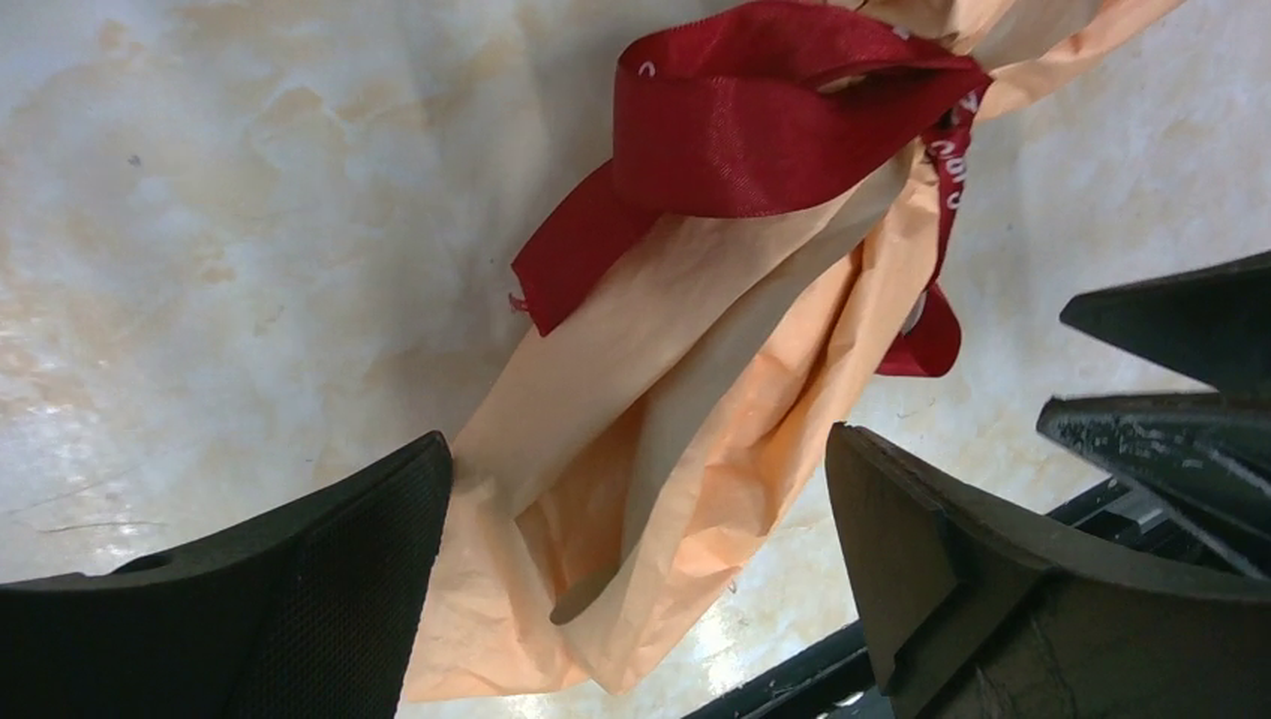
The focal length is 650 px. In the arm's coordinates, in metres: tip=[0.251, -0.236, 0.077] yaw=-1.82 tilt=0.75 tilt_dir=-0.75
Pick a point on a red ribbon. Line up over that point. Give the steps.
Red ribbon: at (739, 146)
Where the gripper would land: (641, 440)
Gap right in the image ~ 0.015 m
Gap up in the image ~ 0.065 m
Image right, in the arm's axes = (cos(yaw), sin(yaw)) = (cos(-1.82), sin(-1.82)) = (-0.247, -0.969)
Image up, in the arm's axes = (-sin(yaw), cos(yaw)) = (0.969, -0.247)
Move = gap right * image right + gap up * image up = 0.015 * (-0.247, -0.969) + 0.065 * (0.969, -0.247) = (0.059, -0.031) m
Target = tip + move = (0.251, -0.236) + (0.059, -0.031) = (0.310, -0.267) m
Length of the move = sqrt(0.059**2 + (-0.031)**2) = 0.067 m
Lined up already (within 0.02 m)? 0.067 >= 0.02, so no
